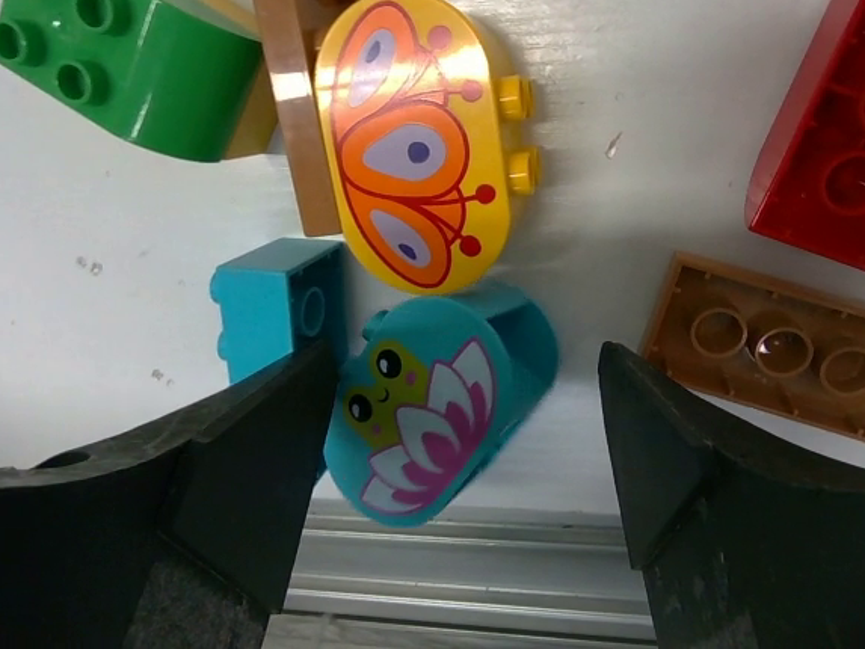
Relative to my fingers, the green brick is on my left.
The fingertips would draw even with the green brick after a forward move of 0.033 m.
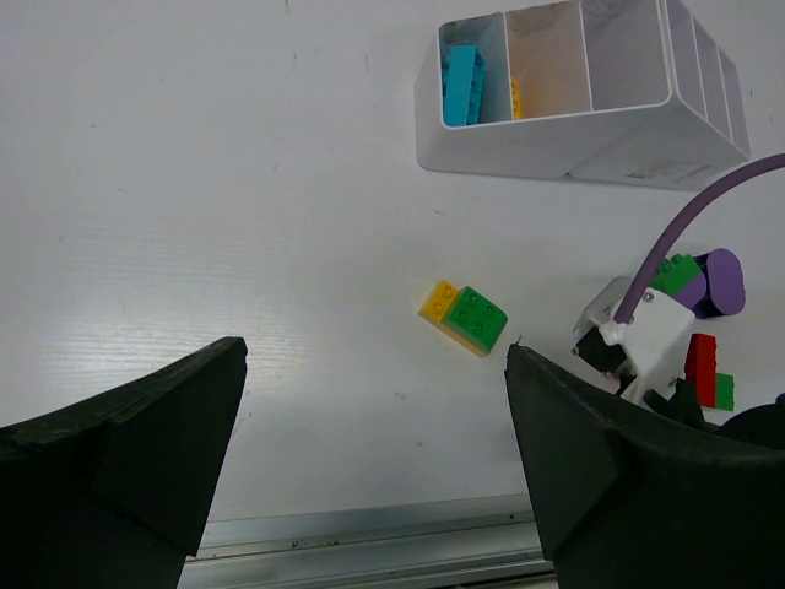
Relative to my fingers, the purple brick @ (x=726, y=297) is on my right.
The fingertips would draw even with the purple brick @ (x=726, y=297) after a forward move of 0.198 m.
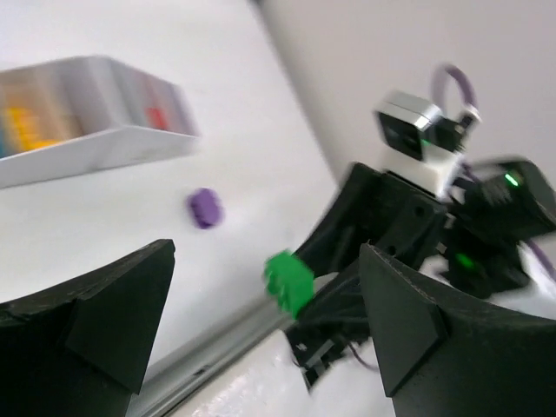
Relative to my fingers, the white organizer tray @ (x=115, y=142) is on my left.
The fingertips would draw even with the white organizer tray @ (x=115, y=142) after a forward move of 0.247 m.
